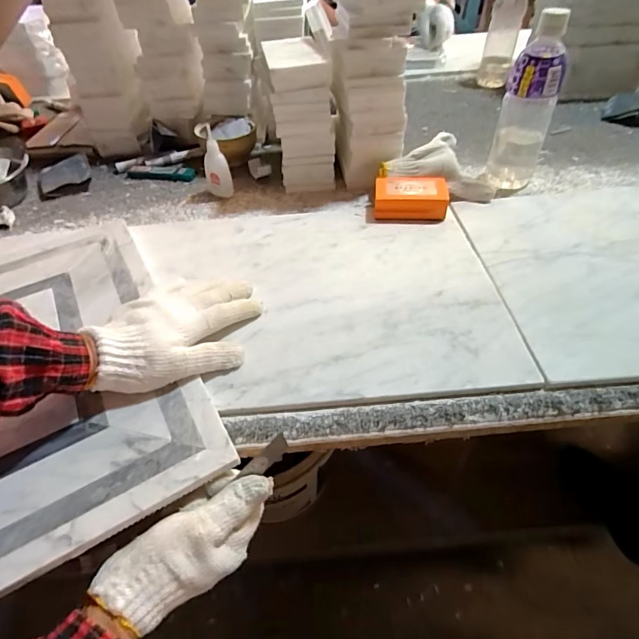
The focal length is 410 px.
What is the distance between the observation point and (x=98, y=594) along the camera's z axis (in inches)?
10.44

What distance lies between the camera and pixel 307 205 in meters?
0.583

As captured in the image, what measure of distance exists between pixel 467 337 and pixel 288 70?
1.225 feet

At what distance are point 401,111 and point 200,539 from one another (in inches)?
20.84

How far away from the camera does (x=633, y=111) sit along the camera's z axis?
716mm

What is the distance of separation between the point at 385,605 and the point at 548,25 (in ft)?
3.528

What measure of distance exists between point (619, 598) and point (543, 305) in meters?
0.871

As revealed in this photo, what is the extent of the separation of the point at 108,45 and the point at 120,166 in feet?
0.561

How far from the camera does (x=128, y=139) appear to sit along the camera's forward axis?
2.326 feet

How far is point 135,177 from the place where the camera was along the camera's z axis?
668 mm

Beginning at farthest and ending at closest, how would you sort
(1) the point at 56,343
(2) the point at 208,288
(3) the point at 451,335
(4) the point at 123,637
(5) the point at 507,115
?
(5) the point at 507,115
(2) the point at 208,288
(3) the point at 451,335
(1) the point at 56,343
(4) the point at 123,637

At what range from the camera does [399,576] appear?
948 millimetres

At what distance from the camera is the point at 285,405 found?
35.6 centimetres

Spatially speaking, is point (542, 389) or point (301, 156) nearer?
point (542, 389)

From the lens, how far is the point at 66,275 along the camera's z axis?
47.5cm

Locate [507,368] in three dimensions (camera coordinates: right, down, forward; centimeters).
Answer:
(17.0, 4.4, 37.1)

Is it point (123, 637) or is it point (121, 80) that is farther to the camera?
point (121, 80)

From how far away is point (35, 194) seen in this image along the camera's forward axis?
643 millimetres

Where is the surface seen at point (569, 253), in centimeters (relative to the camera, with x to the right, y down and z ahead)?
(29.0, -7.6, 47.5)

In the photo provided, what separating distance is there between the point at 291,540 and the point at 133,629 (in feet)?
2.022

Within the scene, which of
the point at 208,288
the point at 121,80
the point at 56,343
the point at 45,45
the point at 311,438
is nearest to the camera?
the point at 56,343

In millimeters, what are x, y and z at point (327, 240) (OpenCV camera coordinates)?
(10, -99, 514)

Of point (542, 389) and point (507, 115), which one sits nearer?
point (542, 389)
